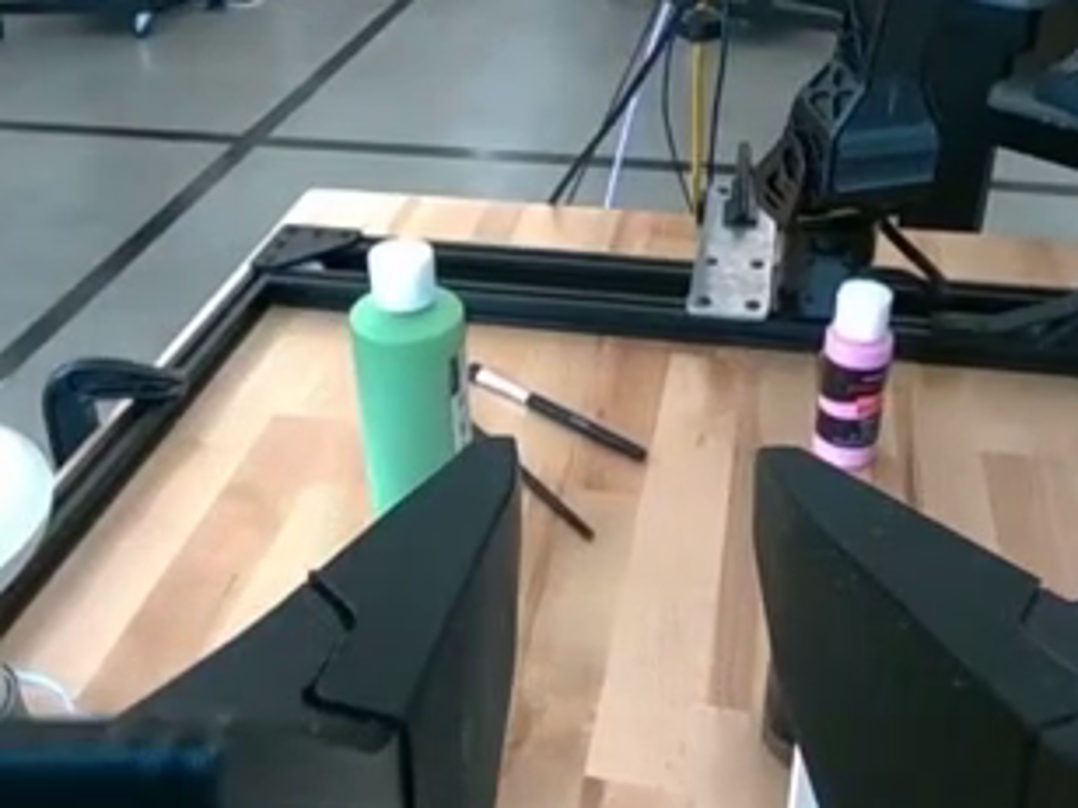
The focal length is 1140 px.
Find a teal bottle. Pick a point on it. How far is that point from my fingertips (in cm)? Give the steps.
Where the fingertips would meet: pixel (640, 488), depth ≈ 11.0 cm
Teal bottle: pixel (404, 320), depth ≈ 47.9 cm
Ahead = object depth − fingertip depth = 47.9 − 11.0 = 36.9 cm
Right of the fingertips ≈ -6.5 cm
Down from the fingertips ≈ -0.6 cm
Distance = √(ahead² + right² + down²) = √(36.9² + (-6.5)² + (-0.6)²) = 37.5 cm
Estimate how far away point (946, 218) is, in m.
0.996
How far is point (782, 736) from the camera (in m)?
0.440
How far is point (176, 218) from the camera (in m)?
2.702
